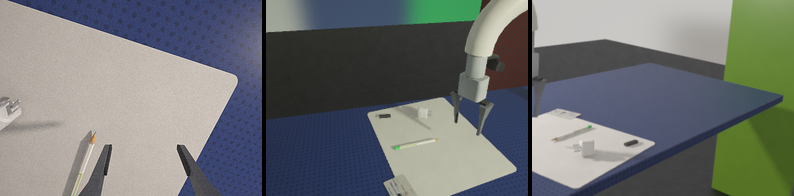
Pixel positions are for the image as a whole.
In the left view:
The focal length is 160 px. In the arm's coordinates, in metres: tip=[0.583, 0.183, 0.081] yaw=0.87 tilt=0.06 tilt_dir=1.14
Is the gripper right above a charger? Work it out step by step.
Charger: pixel (7, 112)
Spot straight below the gripper: (138, 114)
Offset right in the picture ≈ -0.155 m
Offset up in the picture ≈ 0.018 m
Picture right, in the arm's axes = (cos(yaw), sin(yaw)) = (cos(0.87), sin(0.87)) = (0.645, 0.764)
Picture up, in the arm's axes = (-sin(yaw), cos(yaw)) = (-0.764, 0.645)
Move = offset right * picture right + offset up * picture up = -0.155 * (0.645, 0.764) + 0.018 * (-0.764, 0.645) = (-0.114, -0.107) m
Goal = tip + move = (0.583, 0.183) + (-0.114, -0.107) = (0.469, 0.076) m
Distance to move = sqrt((-0.114)^2 + (-0.107)^2) = 0.156 m
Lined up (within 0.02 m)? 0.156 >= 0.02, so no
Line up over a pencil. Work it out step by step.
Pencil: pixel (83, 165)
Spot straight below the gripper: (138, 114)
Offset right in the picture ≈ -0.082 m
Offset up in the picture ≈ -0.077 m
Picture right, in the arm's axes = (cos(yaw), sin(yaw)) = (cos(0.87), sin(0.87)) = (0.645, 0.764)
Picture up, in the arm's axes = (-sin(yaw), cos(yaw)) = (-0.764, 0.645)
Move = offset right * picture right + offset up * picture up = -0.082 * (0.645, 0.764) + (-0.077) * (-0.764, 0.645) = (0.006, -0.112) m
Goal = tip + move = (0.583, 0.183) + (0.006, -0.112) = (0.589, 0.071) m
Distance to move = sqrt(0.006^2 + (-0.112)^2) = 0.112 m
Lined up before the move (within 0.02 m)? 0.112 >= 0.02, so no
